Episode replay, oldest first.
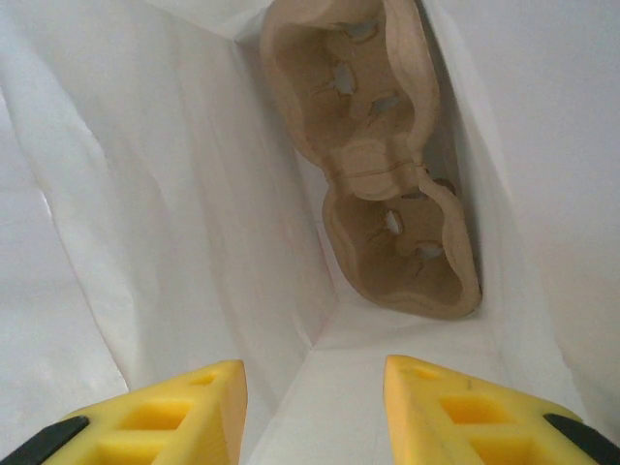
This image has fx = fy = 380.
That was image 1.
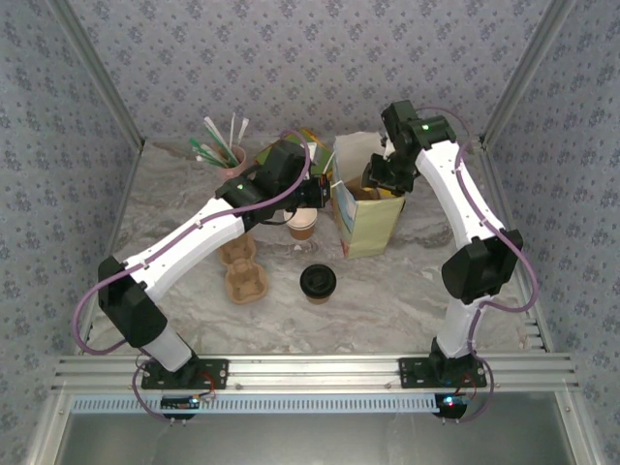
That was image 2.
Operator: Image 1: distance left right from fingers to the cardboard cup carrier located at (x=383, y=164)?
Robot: 0.040 metres right
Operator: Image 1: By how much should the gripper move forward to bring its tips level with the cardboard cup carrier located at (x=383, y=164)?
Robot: 0.142 metres
